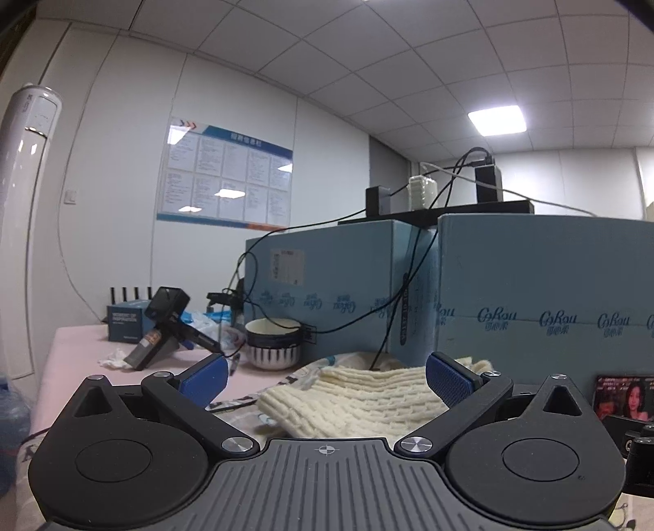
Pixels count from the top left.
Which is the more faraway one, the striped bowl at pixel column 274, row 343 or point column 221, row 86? Between the striped bowl at pixel column 274, row 343 and point column 221, row 86, the greater distance from the camera belongs to point column 221, row 86.
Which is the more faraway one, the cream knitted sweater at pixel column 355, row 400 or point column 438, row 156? Between the cream knitted sweater at pixel column 355, row 400 and point column 438, row 156, the greater distance from the camera belongs to point column 438, row 156.
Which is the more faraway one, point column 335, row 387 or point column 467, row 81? Between point column 335, row 387 and point column 467, row 81, the greater distance from the camera belongs to point column 467, row 81.
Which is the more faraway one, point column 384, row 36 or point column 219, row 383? Between point column 384, row 36 and point column 219, row 383, the greater distance from the camera belongs to point column 384, row 36.
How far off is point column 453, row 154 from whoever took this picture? Measured from the camera, point column 453, row 154 is 3.66 m away.
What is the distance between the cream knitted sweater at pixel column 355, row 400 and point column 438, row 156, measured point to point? The actual distance between the cream knitted sweater at pixel column 355, row 400 and point column 438, row 156 is close to 4.17 m.
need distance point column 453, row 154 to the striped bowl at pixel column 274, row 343 The estimated distance from the striped bowl at pixel column 274, row 343 to point column 453, row 154 is 4.04 m.
